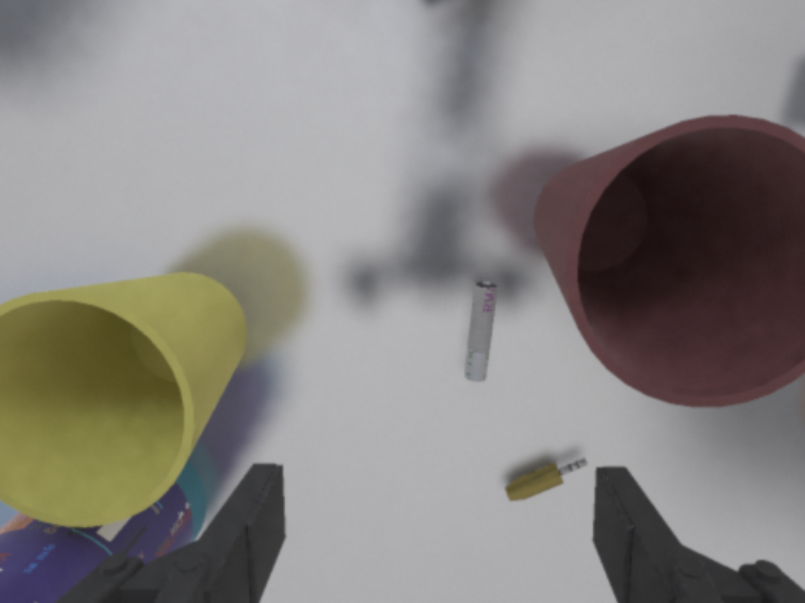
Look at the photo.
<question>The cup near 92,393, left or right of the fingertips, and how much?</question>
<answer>left by 5.6 in</answer>
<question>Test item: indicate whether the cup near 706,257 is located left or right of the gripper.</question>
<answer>right</answer>
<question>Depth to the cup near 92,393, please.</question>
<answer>8.7 in</answer>
